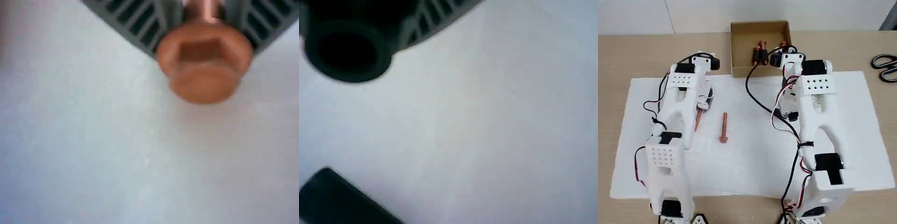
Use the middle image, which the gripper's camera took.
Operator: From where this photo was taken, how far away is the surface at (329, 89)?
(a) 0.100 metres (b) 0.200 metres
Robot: (b)
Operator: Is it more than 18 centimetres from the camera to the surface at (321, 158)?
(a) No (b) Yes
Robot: (b)
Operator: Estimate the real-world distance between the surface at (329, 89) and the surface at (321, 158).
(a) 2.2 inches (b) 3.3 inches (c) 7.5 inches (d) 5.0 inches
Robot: (b)
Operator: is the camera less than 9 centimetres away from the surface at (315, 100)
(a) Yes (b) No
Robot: (b)
